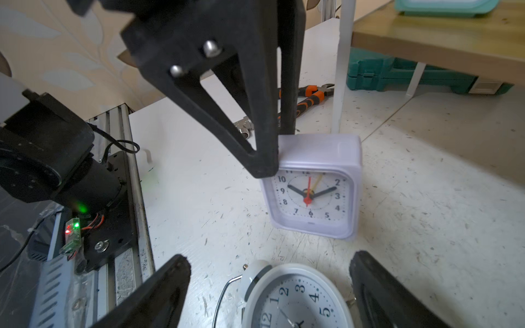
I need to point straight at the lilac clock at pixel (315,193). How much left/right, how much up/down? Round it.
It needs 3 centimetres right and 2 centimetres up.

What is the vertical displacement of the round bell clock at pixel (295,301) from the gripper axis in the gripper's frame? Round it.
A correction of 7 centimetres down.

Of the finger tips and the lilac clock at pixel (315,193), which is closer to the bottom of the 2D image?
The finger tips are nearer the bottom of the 2D image than the lilac clock at pixel (315,193).

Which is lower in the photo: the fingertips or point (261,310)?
Point (261,310) is lower in the photo.

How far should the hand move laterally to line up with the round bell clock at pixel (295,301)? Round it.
Just about 2 centimetres right.

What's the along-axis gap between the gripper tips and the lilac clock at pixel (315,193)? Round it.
It's 3 centimetres.

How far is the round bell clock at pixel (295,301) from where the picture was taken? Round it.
Looks like 14 centimetres.

